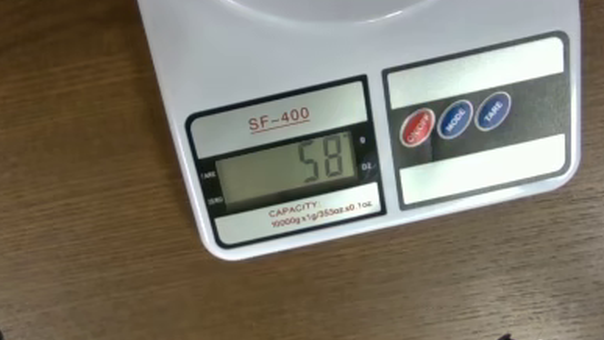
1. Calculate the distance from point (11,336) to point (234,83).
[a] 25 cm
[b] 39 cm
[c] 15 cm
c
2. So how far away from us is point (440,63) in this picture?
[a] 27 cm
[b] 19 cm
b
3. I want to know how far point (487,192) is from the camera.
[a] 31 cm
[b] 21 cm
b
4. Which is farther out, point (234,83) or point (11,336)?
[a] point (11,336)
[b] point (234,83)
a
5. I want to know how far point (487,192) is from point (99,284).
[a] 11 cm
[b] 7 cm
[c] 26 cm
[d] 17 cm
d
6. Length of the straight line joining point (581,212) and point (381,66)?
[a] 3 cm
[b] 23 cm
[c] 6 cm
[d] 12 cm
d
